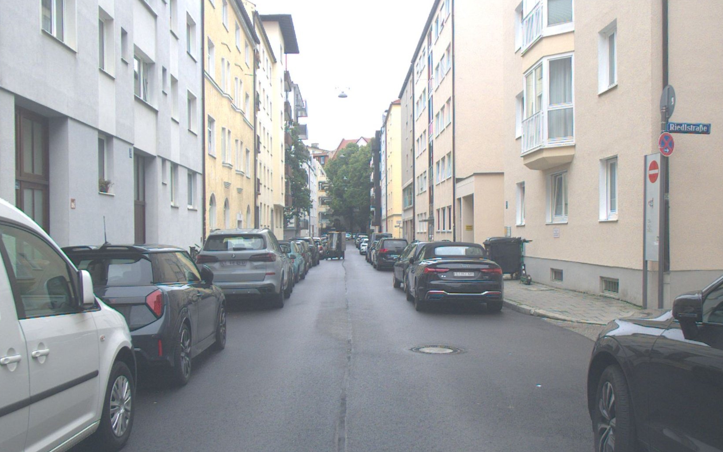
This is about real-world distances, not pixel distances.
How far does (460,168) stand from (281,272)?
21.8m

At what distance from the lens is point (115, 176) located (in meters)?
17.7

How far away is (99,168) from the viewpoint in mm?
16593

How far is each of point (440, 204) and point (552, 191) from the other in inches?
865

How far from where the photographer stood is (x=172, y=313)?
23.1ft

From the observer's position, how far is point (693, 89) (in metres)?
13.7

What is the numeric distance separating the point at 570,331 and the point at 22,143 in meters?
10.5

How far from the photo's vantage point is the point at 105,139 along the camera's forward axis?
17601mm

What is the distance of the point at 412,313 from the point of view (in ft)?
46.1

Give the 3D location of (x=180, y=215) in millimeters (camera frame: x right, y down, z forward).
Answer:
(-6345, -337, 24851)

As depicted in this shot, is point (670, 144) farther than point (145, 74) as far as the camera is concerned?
No

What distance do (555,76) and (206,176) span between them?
51.8ft

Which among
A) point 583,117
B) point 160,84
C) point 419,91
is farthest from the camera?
point 419,91

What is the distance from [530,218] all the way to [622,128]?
7593mm

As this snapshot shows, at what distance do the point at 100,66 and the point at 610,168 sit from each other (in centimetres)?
1205

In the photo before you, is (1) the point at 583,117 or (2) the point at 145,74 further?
(2) the point at 145,74

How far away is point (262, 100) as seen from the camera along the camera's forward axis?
51946mm

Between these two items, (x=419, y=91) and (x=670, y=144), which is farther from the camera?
(x=419, y=91)

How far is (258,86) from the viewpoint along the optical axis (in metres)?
49.1

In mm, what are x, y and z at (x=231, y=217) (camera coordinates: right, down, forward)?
(-6737, -436, 36699)

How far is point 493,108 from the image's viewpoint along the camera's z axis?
1423 inches

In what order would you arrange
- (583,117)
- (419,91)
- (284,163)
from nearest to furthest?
(583,117)
(419,91)
(284,163)

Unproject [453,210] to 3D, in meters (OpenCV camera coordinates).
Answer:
(4.86, -0.78, 37.33)
